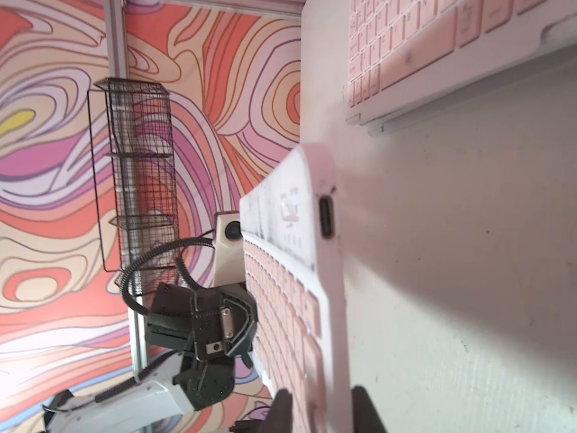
Q: Tell me if the back keypad @ column 444, row 14 is nearer to the camera than 30 centimeters.
A: yes
Q: What's the straight distance from the back keypad @ column 444, row 14 over to the point at column 232, row 23?
A: 65.9 centimeters
Q: How much is the distance from the point at column 99, row 74 to the point at column 521, row 55?
A: 77.4 centimeters
Q: I'd like the distance from the camera to the point at column 232, row 23.
A: 71.6 centimeters
Q: How far away does the point at column 521, row 55 sit from the point where this was shot?
A: 11.4 centimeters
Q: How much extra distance from the camera does the point at column 90, row 374 have compared with the point at column 358, row 6?
A: 50.5 centimeters
Q: What's nearer the camera in this picture, the point at column 514, row 364 or the point at column 99, row 74?
A: the point at column 514, row 364
Q: Range to the point at column 456, row 331?
A: 19.3 centimeters
